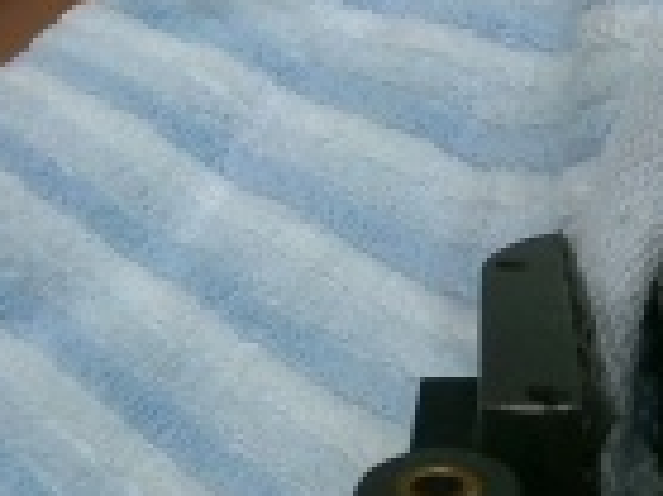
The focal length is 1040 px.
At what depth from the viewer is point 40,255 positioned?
0.527ft

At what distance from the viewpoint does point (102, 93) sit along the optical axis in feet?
0.594

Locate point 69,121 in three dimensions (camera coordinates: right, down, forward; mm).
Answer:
(-41, -20, 177)

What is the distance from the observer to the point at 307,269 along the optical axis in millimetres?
149

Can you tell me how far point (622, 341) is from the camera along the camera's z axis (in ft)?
0.301

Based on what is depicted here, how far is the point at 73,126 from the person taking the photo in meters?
0.176

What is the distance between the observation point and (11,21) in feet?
0.885

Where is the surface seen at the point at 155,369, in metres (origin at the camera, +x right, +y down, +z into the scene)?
(-0.022, 0.016, 0.142)

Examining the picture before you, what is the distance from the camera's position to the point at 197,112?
178 mm

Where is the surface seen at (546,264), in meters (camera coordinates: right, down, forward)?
(0.020, 0.002, 0.096)

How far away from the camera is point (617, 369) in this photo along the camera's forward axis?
91mm

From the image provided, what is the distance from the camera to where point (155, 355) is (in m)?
0.144
